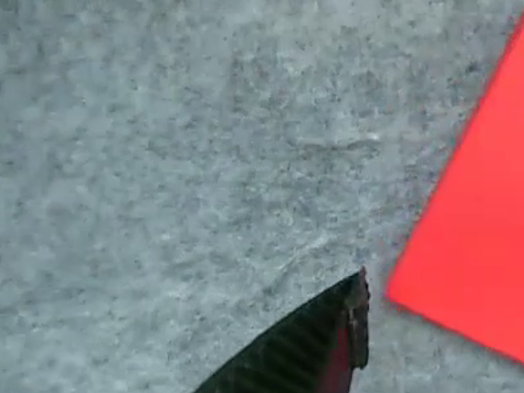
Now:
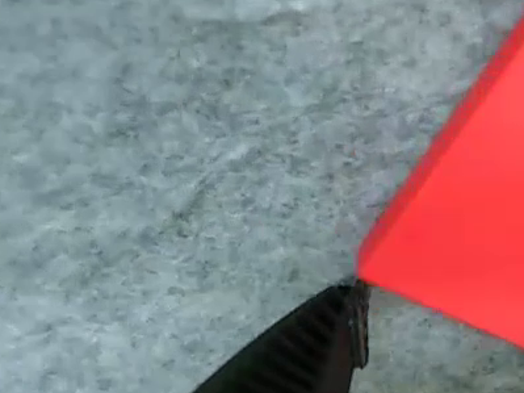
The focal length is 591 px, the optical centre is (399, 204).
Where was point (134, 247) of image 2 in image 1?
[228, 316]
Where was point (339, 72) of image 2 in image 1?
[398, 186]
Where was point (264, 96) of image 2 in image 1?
[343, 201]
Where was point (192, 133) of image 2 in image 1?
[288, 226]
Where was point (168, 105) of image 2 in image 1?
[275, 204]
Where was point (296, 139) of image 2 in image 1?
[362, 235]
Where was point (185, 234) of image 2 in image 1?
[269, 309]
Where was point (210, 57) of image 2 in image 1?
[309, 170]
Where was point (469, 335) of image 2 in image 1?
out of view
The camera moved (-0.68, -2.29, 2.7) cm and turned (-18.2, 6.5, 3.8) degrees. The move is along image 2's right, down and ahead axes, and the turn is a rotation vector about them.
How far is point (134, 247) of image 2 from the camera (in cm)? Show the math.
Match in image 1: (228, 316)
Lens distortion: small
Without the rotation = (228, 316) rotated by (18.2, -6.5, -3.8) degrees = (157, 141)
Shift in y = 141 - 247 = -106 px
Pixels from centre = 141 - 204 = -63 px
Depth = (focal length · move down - pixels from centre · move ahead) / shift = (591 · (-2.29) - (-63) · 2.7) / (-106) = (-1353.39 - (-170.1)) / (-106) = -1183.29 / (-106) = 11.2 cm
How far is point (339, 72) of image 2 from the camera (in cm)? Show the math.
Match in image 1: (398, 186)
Lens distortion: small
Without the rotation = (398, 186) rotated by (18.2, -6.5, -3.8) degrees = (320, -9)
Shift in y = -9 - 72 = -81 px
Pixels from centre = -9 - 204 = -213 px
Depth = (focal length · move down - pixels from centre · move ahead) / shift = (591 · (-2.29) - (-213) · 2.7) / (-81) = (-1353.39 - (-575.1)) / (-81) = -778.29 / (-81) = 9.6 cm
